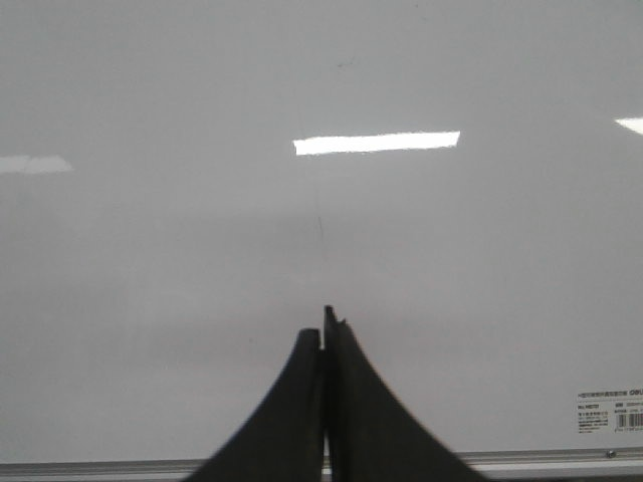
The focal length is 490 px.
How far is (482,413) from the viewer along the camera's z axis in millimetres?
299

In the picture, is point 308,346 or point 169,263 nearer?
point 308,346

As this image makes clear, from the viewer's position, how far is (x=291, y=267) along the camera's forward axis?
11.81 inches

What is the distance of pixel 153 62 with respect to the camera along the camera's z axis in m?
0.305

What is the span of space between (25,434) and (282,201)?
21.6 centimetres

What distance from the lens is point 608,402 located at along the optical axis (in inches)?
11.52

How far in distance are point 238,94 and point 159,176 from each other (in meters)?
0.070

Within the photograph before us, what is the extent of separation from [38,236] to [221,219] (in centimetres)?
11.4

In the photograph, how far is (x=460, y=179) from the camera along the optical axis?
11.61 inches

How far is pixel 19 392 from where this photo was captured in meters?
0.309

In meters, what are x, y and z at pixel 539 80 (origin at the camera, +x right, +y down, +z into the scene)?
(0.129, -0.087, 0.291)

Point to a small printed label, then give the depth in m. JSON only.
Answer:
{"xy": [612, 410], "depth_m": 0.293}

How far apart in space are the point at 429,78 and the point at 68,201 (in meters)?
0.232

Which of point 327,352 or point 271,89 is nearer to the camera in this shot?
point 327,352

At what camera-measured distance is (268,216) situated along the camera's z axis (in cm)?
30.1

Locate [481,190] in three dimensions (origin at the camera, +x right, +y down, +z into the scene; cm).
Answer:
(9.7, -2.3, 29.4)

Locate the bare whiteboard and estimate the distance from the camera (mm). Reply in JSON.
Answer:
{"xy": [152, 252], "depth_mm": 305}

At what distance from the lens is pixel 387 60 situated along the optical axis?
11.64 inches

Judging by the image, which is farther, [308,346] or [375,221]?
[375,221]
